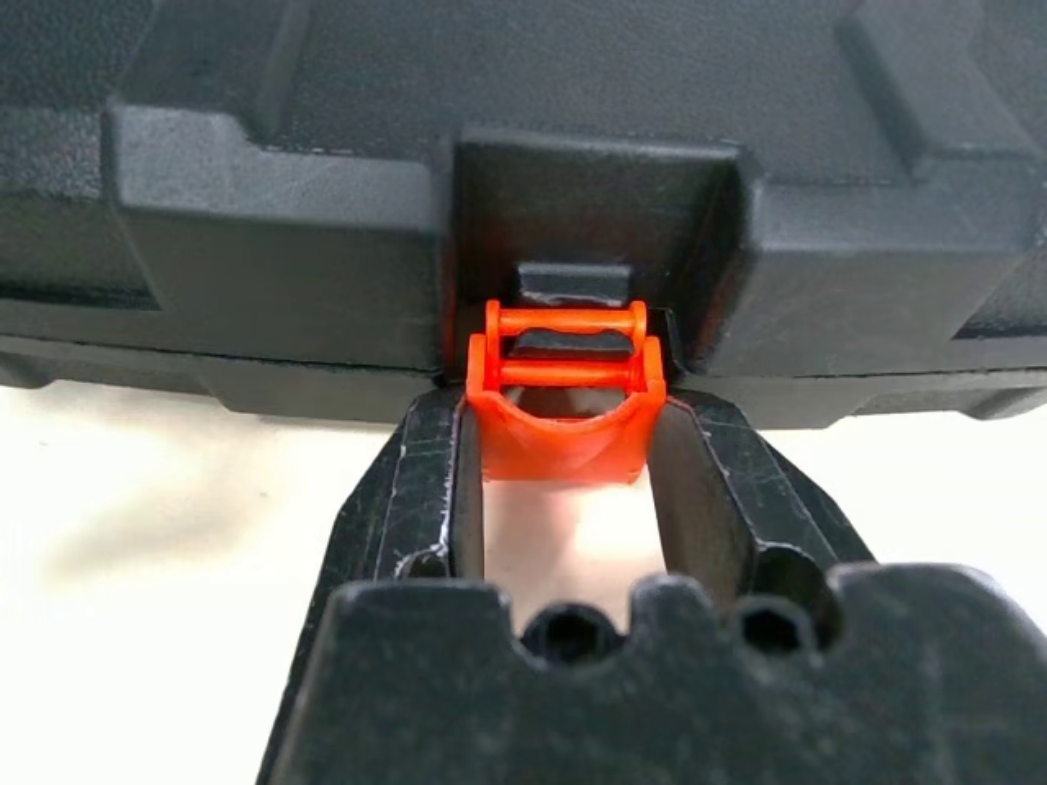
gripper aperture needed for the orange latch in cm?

Close to 3 centimetres.

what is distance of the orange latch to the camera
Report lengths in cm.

10 centimetres, roughly.

